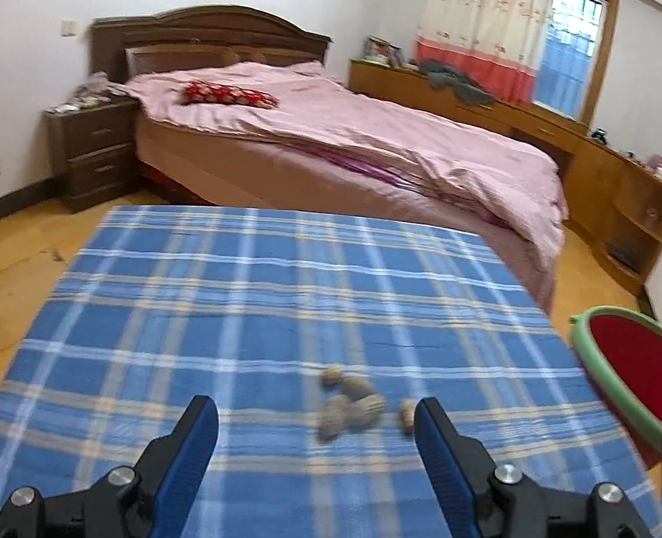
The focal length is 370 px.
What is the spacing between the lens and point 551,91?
2.827 m

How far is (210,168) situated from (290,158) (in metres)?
0.410

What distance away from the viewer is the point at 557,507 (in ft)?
0.188

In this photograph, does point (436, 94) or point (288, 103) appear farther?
point (436, 94)

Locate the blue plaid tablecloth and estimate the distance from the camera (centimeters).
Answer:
(235, 301), 33.2 centimeters

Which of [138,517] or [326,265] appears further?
[326,265]

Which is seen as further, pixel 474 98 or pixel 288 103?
pixel 474 98

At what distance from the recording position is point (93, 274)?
328 millimetres

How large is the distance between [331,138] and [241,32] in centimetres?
168.1

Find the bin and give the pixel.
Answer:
(644, 373)

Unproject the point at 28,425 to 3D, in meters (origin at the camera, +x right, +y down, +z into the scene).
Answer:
(-0.213, 0.103, 0.177)

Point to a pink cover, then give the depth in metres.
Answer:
[355, 150], 1.107 metres

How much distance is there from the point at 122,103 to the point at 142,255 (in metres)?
1.558

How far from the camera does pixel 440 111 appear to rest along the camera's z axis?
3.072 meters

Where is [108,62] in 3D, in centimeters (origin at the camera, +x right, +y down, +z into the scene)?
(-119.2, -117.0, 152.5)

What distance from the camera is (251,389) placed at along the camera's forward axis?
0.253 metres

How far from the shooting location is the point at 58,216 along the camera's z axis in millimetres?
1475

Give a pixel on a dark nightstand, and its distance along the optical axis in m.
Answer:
(96, 150), 1.461 m

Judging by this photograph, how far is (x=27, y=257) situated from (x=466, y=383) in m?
1.652

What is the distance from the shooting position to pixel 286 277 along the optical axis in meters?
0.378

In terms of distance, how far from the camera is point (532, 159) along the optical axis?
65.10 inches
